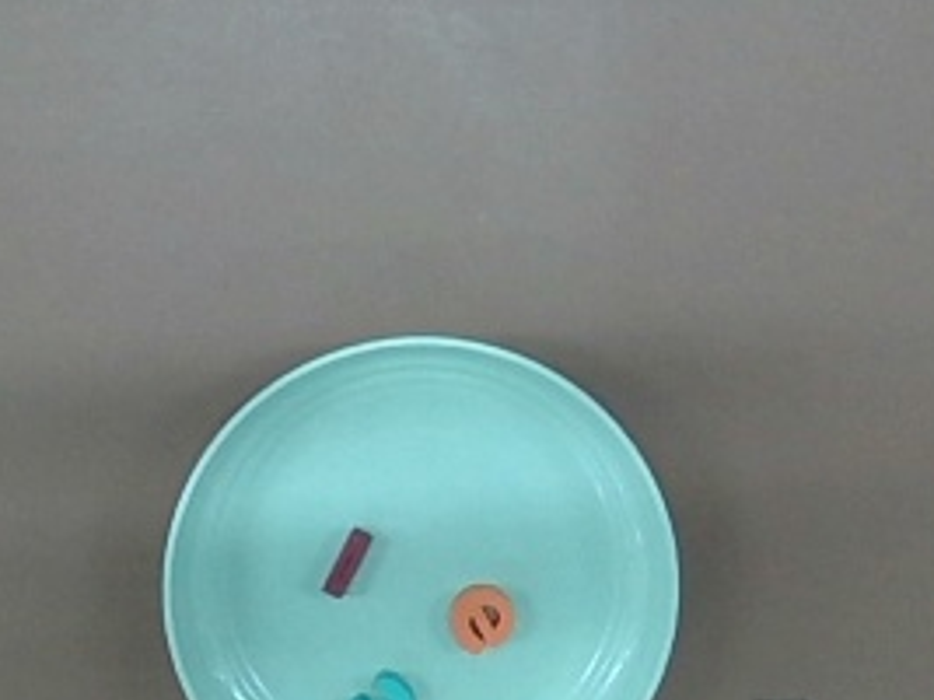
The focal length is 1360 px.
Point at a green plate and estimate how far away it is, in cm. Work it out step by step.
Pixel: (484, 470)
Edge pixels: (166, 588), (676, 588)
Span in pixels = 676 − 166 = 510 px
Physical span ≈ 19.6 cm
Depth = focal length × physical span / span in pixels = 1360 × 19.6 / 510 = 52.3 cm
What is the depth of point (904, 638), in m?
0.551
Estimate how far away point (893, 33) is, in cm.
53.7
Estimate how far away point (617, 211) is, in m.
0.538
